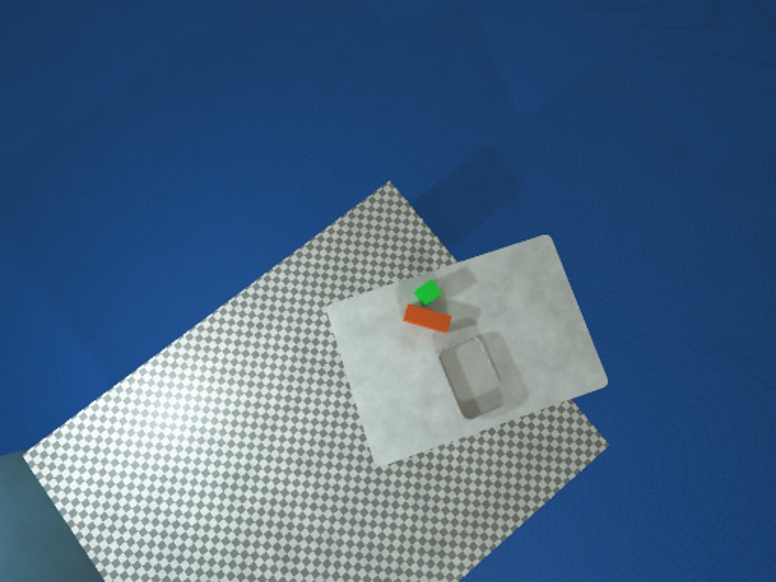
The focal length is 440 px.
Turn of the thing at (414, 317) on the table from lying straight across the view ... 16 deg
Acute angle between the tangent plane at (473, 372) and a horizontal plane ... 0 deg
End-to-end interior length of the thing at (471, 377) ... 7 inches
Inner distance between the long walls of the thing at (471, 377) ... 4 inches
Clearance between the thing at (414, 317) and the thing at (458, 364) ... 1 inch
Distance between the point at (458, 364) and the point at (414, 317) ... 6 inches
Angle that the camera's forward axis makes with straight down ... 9 deg
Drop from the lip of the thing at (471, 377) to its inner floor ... 1 inch
